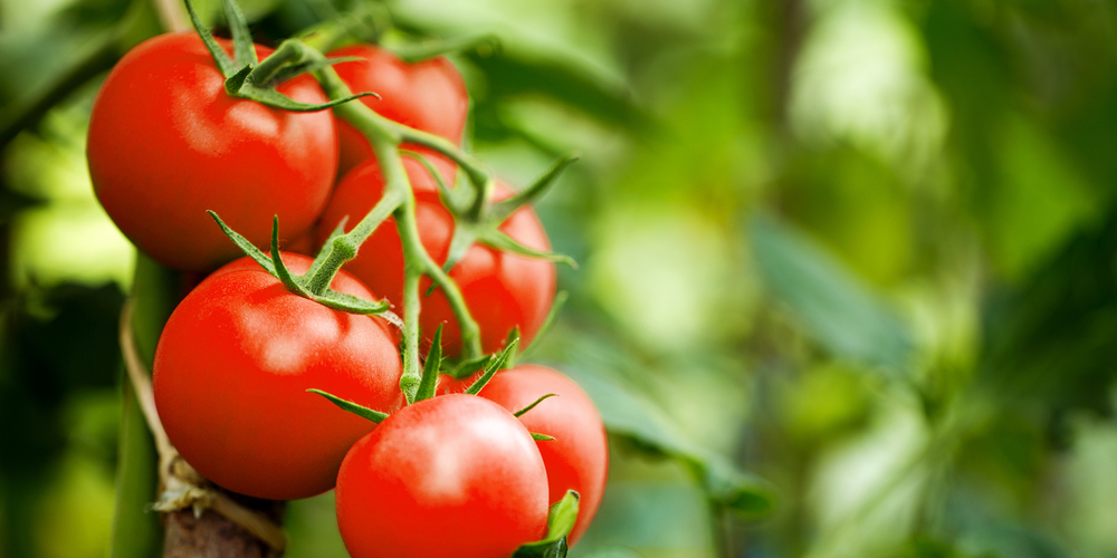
Query: Along the viewing direction, how far away is the tomato at x=268, y=381 in cm? Number only.
Result: 25.9
Query: In this picture, how far from the camera is the green vine stem at x=402, y=215 in cm? Number only.
Result: 30.1
Query: Range to the point at x=179, y=356 in cm? Number only.
Result: 26.4
Query: How far into the scene is the point at x=397, y=97, counting from the camera in cm? Number only.
Result: 35.3
Query: depth from camera for the point at x=217, y=454
Measure in cm. Number only.
Result: 26.5
Query: Give me the depth of the point at x=212, y=89. Measure in cm. Number only.
Result: 28.4
